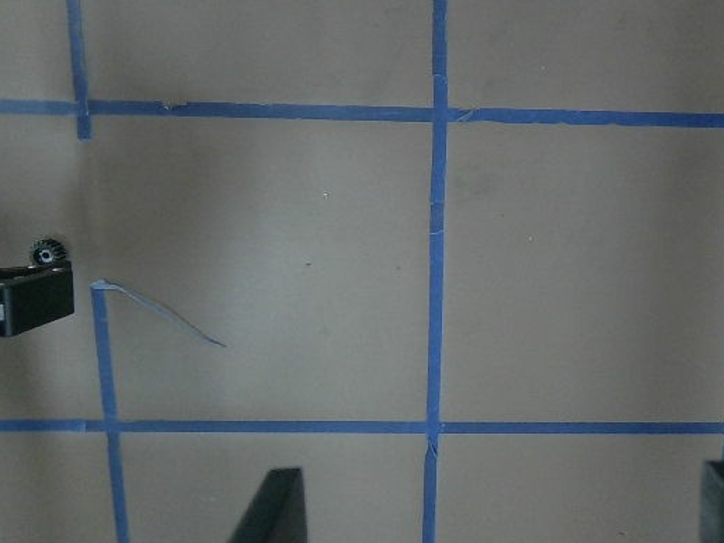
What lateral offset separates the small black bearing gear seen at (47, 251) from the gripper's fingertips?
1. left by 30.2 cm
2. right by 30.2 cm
1
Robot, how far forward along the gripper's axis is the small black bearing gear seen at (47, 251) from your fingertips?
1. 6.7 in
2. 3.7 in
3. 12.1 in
3
